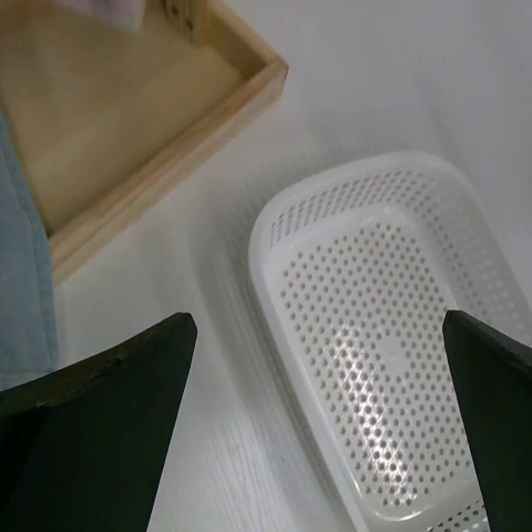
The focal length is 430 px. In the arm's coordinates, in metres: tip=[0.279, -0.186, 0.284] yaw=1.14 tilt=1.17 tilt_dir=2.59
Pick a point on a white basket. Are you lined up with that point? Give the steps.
White basket: pixel (377, 244)
Spot straight below the gripper: (245, 358)
Gap right in the image: about 0.133 m
Gap up in the image: about 0.120 m
Image right, in the arm's axes = (cos(yaw), sin(yaw)) = (cos(1.14), sin(1.14)) = (0.418, 0.909)
Image up, in the arm's axes = (-sin(yaw), cos(yaw)) = (-0.909, 0.418)
Move = gap right * image right + gap up * image up = 0.133 * (0.418, 0.909) + 0.120 * (-0.909, 0.418) = (-0.053, 0.171) m
New position = tip + move = (0.279, -0.186) + (-0.053, 0.171) = (0.226, -0.015) m
Length of the move = sqrt((-0.053)^2 + 0.171^2) = 0.179 m
Lined up (within 0.02 m)? 0.179 >= 0.02, so no
